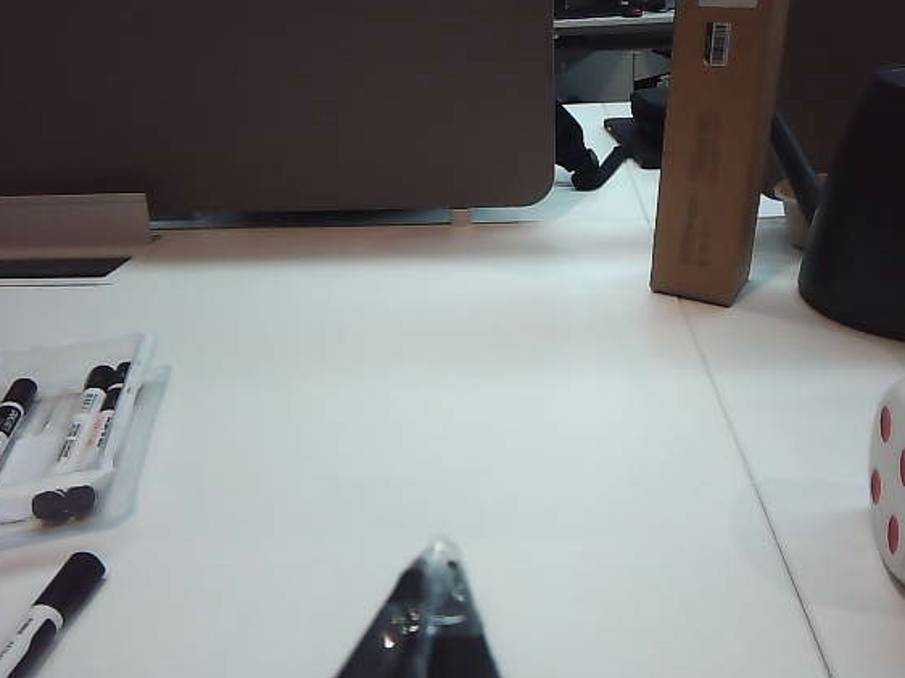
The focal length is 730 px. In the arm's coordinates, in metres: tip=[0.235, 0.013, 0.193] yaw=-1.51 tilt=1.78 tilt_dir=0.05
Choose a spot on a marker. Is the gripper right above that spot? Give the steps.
Marker: at (82, 570)
Going straight down, the gripper lands: below the image
Gap right in the image ≈ -0.190 m
Gap up in the image ≈ 0.187 m
Image right, in the arm's axes = (cos(yaw), sin(yaw)) = (cos(-1.51), sin(-1.51)) = (0.061, -0.998)
Image up, in the arm's axes = (-sin(yaw), cos(yaw)) = (0.998, 0.061)
Move = gap right × image right + gap up × image up = -0.190 × (0.061, -0.998) + 0.187 × (0.998, 0.061) = (0.175, 0.201) m
Goal = tip + move = (0.235, 0.013) + (0.175, 0.201) = (0.410, 0.214) m
Distance to move = √(0.175² + 0.201²) = 0.267 m
Lined up (within 0.02 m)? 0.267 ≥ 0.02, so no
